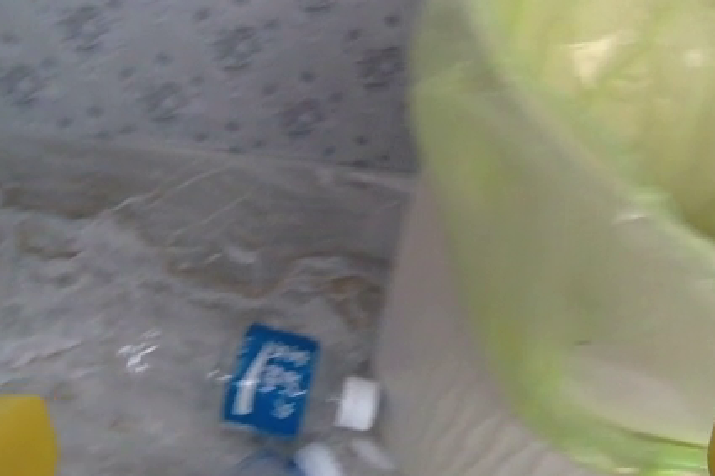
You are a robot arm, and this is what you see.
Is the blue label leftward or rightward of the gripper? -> Left
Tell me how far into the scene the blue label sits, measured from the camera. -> Around 0.382m
